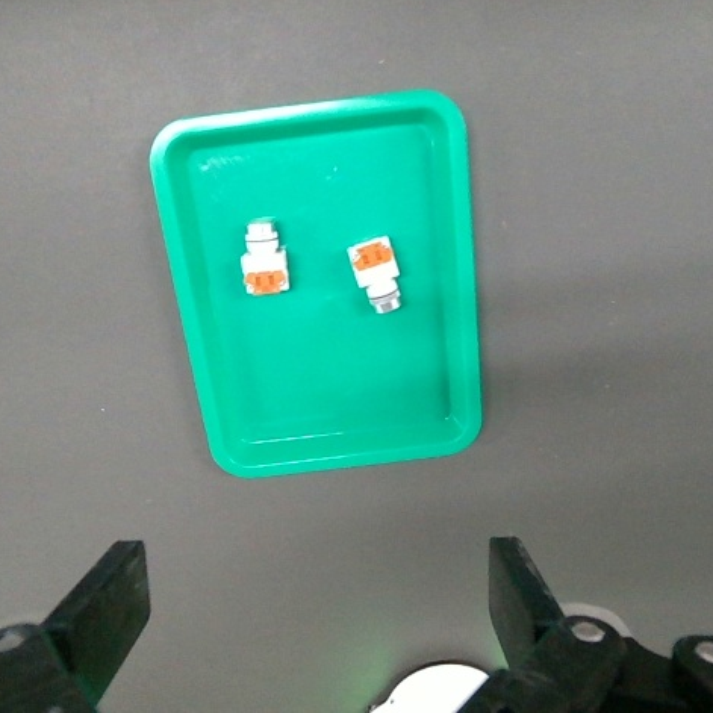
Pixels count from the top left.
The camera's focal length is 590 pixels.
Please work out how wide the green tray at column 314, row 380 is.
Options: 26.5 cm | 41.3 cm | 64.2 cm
26.5 cm
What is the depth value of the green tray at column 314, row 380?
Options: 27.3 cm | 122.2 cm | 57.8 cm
57.8 cm
